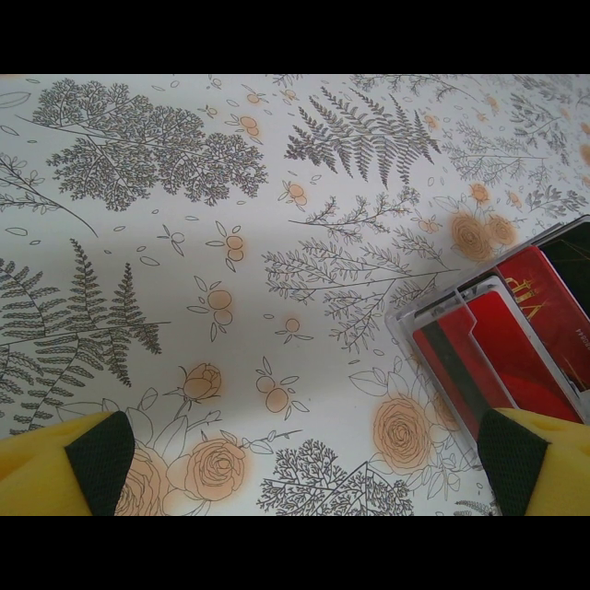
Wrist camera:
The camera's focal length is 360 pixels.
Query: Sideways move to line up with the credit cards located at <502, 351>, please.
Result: 11.2 cm to the right
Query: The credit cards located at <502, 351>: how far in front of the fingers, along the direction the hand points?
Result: About 9.6 cm
